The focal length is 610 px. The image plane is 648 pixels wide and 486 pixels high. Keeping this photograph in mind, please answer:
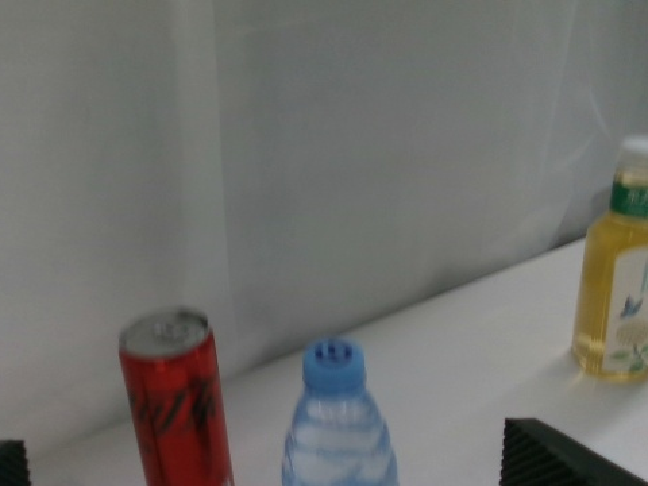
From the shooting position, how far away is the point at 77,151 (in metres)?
0.384

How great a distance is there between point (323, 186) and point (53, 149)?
0.219m

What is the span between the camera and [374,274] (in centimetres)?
59.9

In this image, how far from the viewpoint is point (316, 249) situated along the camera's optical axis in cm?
54.0

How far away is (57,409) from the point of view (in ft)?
1.502

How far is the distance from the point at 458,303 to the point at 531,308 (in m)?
0.063

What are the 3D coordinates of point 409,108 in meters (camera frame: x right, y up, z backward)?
(0.074, 0.117, -0.538)

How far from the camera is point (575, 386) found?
0.477 m

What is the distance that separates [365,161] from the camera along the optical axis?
0.532 meters

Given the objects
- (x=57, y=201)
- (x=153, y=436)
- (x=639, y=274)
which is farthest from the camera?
(x=639, y=274)

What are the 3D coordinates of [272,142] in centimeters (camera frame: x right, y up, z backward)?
(-4.0, 7.7, -46.6)

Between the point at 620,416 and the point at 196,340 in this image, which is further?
the point at 620,416

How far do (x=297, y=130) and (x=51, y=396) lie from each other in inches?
10.81

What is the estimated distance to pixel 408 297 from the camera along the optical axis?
0.644 m

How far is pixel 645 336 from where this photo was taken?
1.594 ft

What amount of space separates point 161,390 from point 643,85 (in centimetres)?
70.8

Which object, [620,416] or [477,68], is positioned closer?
[620,416]

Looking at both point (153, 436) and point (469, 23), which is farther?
point (469, 23)

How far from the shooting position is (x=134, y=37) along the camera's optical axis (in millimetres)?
373

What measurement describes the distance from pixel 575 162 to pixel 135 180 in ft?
1.730

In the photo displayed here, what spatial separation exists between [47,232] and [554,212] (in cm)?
56.9

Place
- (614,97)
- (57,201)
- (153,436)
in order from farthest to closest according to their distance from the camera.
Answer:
(614,97) > (57,201) > (153,436)

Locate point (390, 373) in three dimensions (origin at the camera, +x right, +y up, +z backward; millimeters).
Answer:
(55, -107, -503)
